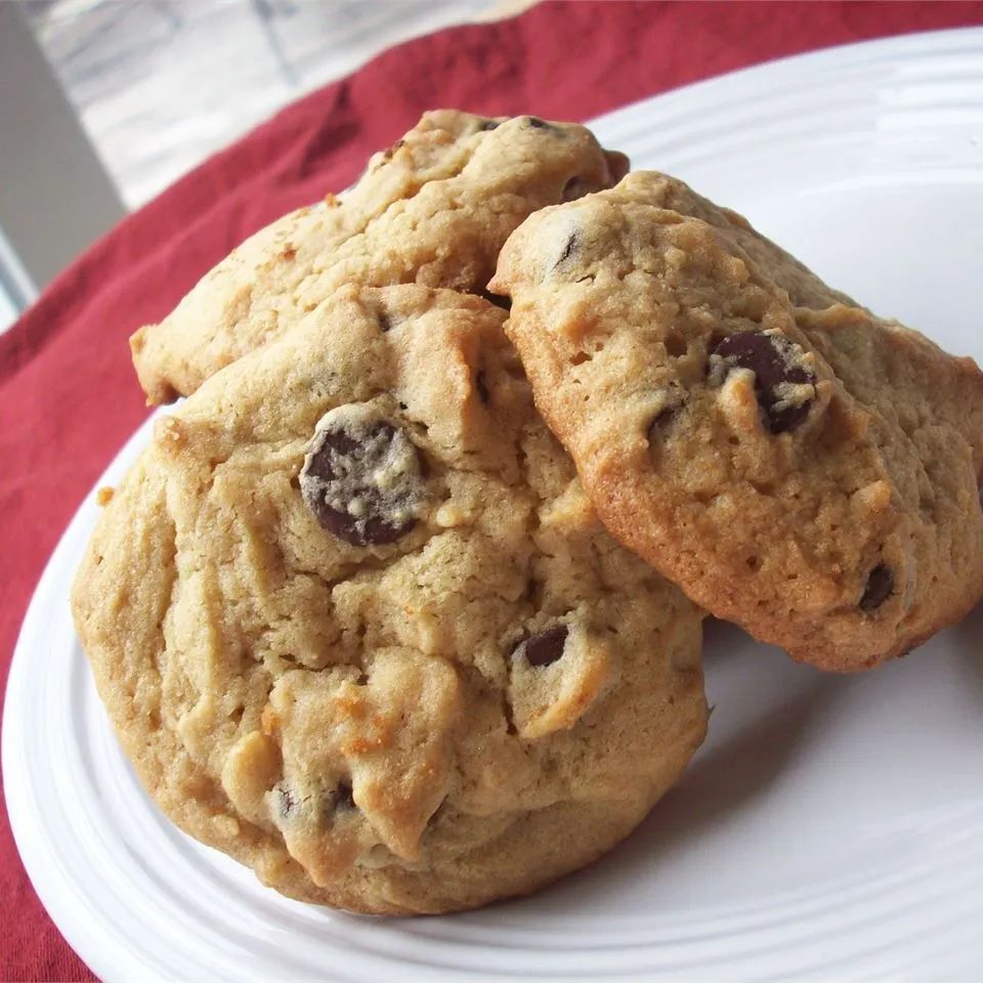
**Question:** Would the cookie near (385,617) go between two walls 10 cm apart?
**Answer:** Yep

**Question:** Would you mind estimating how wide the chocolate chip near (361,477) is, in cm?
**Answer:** Something like 1.2 cm.

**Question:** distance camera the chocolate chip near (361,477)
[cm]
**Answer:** Its depth is about 16.2 cm.

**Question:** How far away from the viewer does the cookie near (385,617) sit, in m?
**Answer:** Depth: 0.162 m.

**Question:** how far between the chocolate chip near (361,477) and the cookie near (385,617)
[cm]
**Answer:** Somewhere around 1.4 cm.

